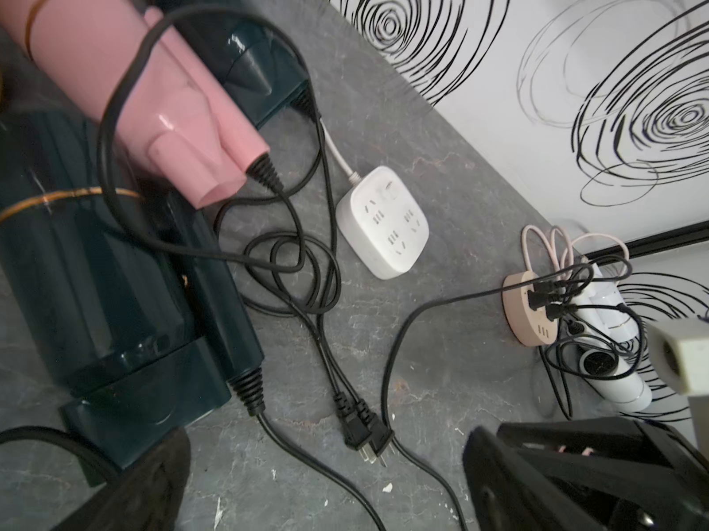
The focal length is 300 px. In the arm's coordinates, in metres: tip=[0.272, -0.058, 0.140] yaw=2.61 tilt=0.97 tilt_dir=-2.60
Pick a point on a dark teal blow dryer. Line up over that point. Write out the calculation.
Dark teal blow dryer: pixel (92, 284)
Going straight down, the gripper lands at: (213, 408)
Gap right in the picture ≈ -0.075 m
Gap up in the picture ≈ 0.055 m
Picture right, in the arm's axes = (cos(yaw), sin(yaw)) = (cos(2.61), sin(2.61)) = (-0.862, 0.507)
Picture up, in the arm's axes = (-sin(yaw), cos(yaw)) = (-0.507, -0.862)
Move = gap right · picture right + gap up · picture up = -0.075 · (-0.862, 0.507) + 0.055 · (-0.507, -0.862) = (0.037, -0.085) m
Target = tip + move = (0.272, -0.058) + (0.037, -0.085) = (0.309, -0.143) m
Length of the move = √(0.037² + (-0.085)²) = 0.093 m
Lined up before the move (within 0.02 m)? 0.093 ≥ 0.02, so no
